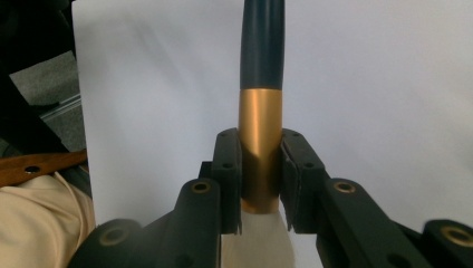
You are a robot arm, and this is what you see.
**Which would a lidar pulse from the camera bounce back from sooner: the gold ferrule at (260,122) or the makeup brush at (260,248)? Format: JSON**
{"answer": "the gold ferrule"}

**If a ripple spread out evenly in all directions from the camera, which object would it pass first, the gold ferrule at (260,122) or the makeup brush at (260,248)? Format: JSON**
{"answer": "the gold ferrule"}

